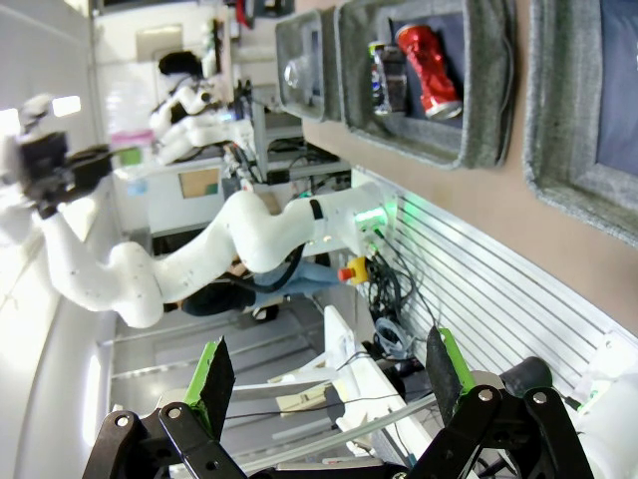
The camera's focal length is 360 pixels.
farther object (the point at (310,309) | the point at (134,435))	The point at (310,309)
3D distance between the point at (417,438) and the point at (186,224)	529 cm
direct distance the point at (580,15)–the point at (134,435)	42 cm
the point at (186,224) depth (from camera)	548 cm
